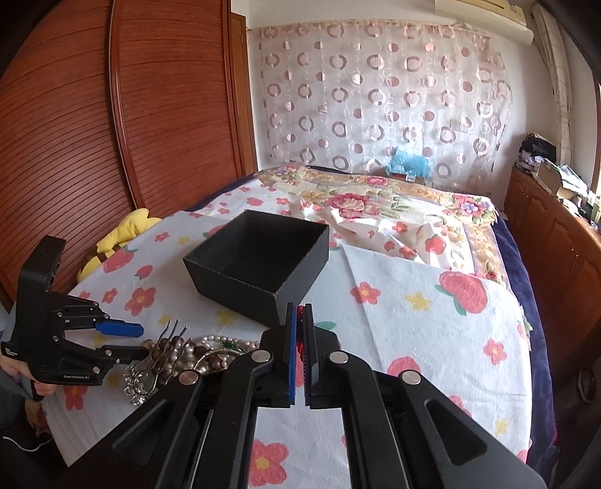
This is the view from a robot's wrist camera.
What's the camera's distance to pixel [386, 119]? 159.8 cm
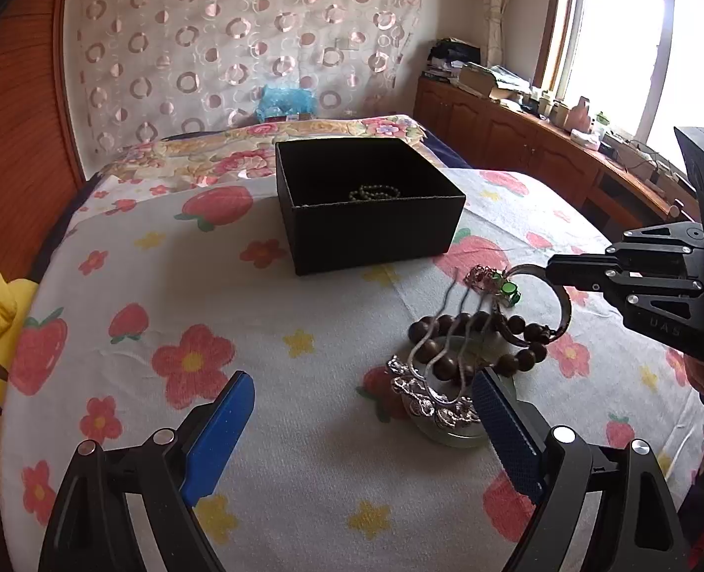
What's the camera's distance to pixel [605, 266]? 14.2 cm
